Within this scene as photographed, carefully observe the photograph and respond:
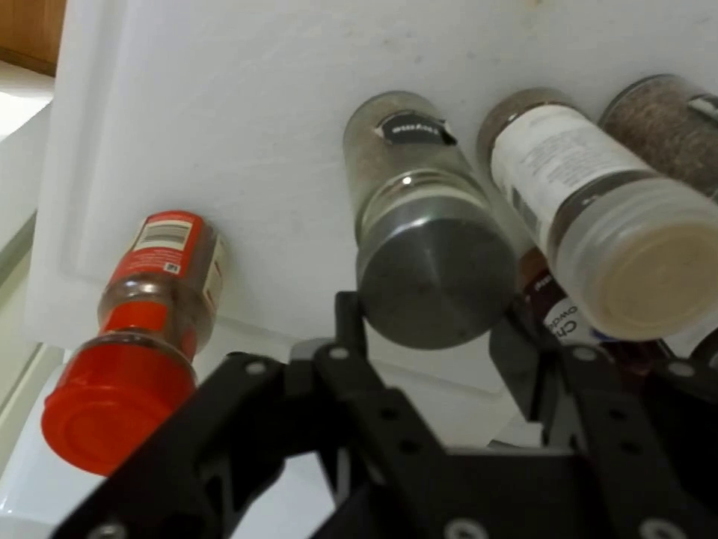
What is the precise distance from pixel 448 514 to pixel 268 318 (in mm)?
224

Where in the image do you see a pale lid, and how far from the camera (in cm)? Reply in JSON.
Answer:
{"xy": [667, 268], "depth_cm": 15.2}

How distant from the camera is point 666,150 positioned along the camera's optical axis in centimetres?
20.1

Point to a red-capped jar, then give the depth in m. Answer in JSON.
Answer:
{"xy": [142, 330], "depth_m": 0.179}

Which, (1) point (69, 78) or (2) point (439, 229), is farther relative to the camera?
(1) point (69, 78)

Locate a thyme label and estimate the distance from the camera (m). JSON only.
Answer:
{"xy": [416, 130], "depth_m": 0.189}

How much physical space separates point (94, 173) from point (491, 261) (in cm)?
17.7

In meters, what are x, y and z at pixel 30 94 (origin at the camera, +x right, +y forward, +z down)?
(-0.629, 1.015, -0.335)

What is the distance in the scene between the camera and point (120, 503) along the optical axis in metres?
0.080

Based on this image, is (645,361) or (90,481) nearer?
(645,361)

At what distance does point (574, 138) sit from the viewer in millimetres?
188

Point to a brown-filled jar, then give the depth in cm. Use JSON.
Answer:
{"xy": [680, 135], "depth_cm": 19.9}

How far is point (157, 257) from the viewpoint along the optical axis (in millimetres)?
209

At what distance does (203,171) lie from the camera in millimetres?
236

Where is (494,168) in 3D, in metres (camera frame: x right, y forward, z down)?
(0.053, 0.220, -0.040)

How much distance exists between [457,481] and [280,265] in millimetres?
200

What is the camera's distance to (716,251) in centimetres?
15.1

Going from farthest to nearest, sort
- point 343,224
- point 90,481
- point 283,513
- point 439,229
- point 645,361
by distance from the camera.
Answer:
point 283,513, point 90,481, point 343,224, point 645,361, point 439,229

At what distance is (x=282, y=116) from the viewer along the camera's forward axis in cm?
22.5

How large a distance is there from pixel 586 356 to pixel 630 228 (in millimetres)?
42

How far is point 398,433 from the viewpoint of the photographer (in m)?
0.092
